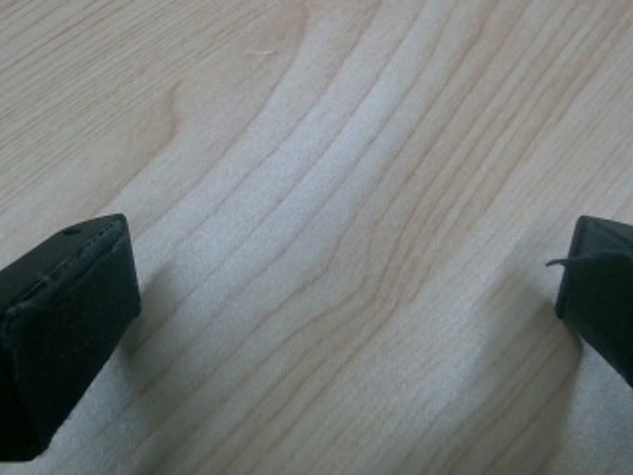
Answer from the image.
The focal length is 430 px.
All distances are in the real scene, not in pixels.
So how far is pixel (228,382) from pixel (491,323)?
approx. 59 mm
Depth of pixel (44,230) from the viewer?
approx. 102 mm
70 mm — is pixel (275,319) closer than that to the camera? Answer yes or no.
no
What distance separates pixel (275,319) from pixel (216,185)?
approx. 38 mm
